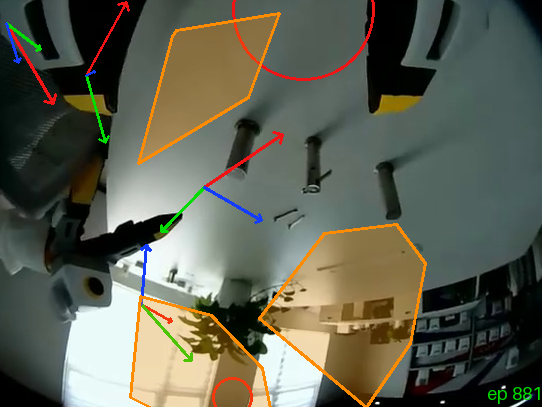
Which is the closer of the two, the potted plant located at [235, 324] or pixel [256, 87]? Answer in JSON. {"answer": "pixel [256, 87]"}
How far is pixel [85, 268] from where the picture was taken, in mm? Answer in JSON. {"answer_mm": 173}
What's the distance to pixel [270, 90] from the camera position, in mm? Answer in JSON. {"answer_mm": 184}
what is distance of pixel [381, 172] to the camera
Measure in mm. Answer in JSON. {"answer_mm": 235}
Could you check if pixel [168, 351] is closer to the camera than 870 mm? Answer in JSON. {"answer": false}
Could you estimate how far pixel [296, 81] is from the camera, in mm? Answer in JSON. {"answer_mm": 172}
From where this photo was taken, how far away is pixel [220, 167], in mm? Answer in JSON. {"answer_mm": 286}
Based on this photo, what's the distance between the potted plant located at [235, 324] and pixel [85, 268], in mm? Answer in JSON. {"answer_mm": 710}
